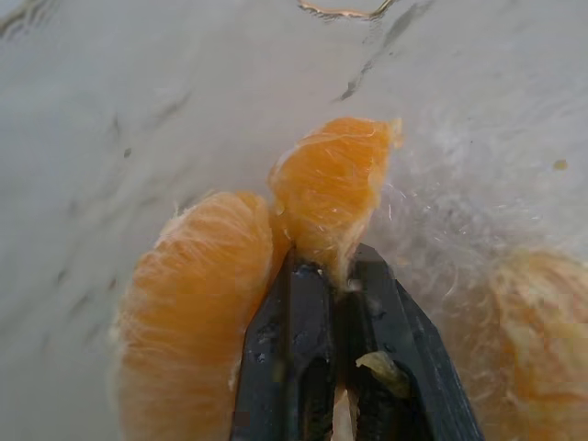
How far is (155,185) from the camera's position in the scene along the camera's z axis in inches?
4.33

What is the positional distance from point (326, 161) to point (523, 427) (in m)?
0.07

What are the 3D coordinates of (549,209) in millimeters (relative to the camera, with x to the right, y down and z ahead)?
(76, -3, 105)

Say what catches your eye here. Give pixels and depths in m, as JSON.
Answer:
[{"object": "orange segment", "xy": [333, 188], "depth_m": 0.080}]

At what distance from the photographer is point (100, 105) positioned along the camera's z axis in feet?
0.38

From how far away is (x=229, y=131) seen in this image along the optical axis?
0.11 metres

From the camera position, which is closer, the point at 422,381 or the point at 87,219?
the point at 422,381

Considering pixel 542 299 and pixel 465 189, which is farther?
pixel 465 189

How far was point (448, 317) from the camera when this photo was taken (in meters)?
0.09

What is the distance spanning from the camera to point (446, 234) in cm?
10.3

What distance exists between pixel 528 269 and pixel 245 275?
6.4 centimetres

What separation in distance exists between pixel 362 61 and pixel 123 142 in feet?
0.27

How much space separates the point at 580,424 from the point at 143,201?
0.12 meters

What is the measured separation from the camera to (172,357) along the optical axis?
0.07 meters

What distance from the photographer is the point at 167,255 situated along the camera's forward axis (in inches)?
3.00

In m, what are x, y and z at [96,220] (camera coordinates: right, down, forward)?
(-0.058, 0.000, 0.107)

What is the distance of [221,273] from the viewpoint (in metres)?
0.07

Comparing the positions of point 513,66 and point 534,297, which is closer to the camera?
point 534,297
